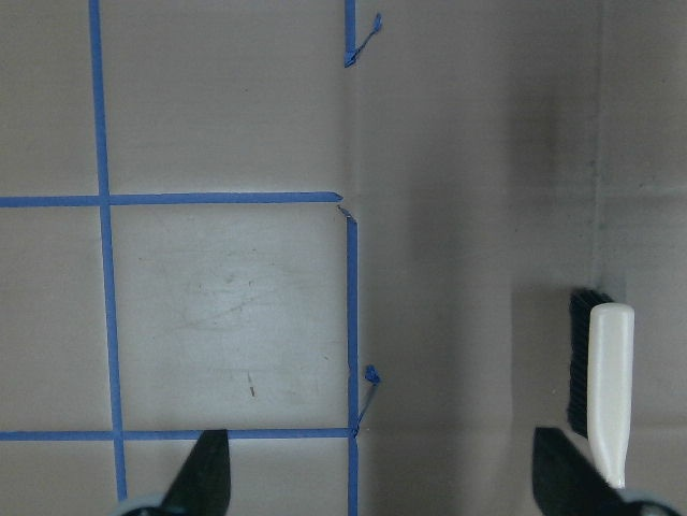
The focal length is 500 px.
From the point at [544, 309], how far is the point at [598, 196]?
[a] 16 millimetres [b] 62 millimetres [c] 121 millimetres [d] 31 millimetres
[c]
Please tell me the depth of the point at [601, 291] as seen from the camera.
[a] 493 millimetres [b] 1037 millimetres
[a]
Estimate how far from the lens the point at [85, 447] is.
[a] 2358 millimetres [b] 1092 millimetres [c] 506 millimetres [d] 5088 millimetres
[c]
camera to the point at [541, 237] distance pls
[a] 1000 millimetres [b] 487 millimetres
[b]
Find the depth of the point at [230, 311].
[a] 250 millimetres [b] 494 millimetres
[b]
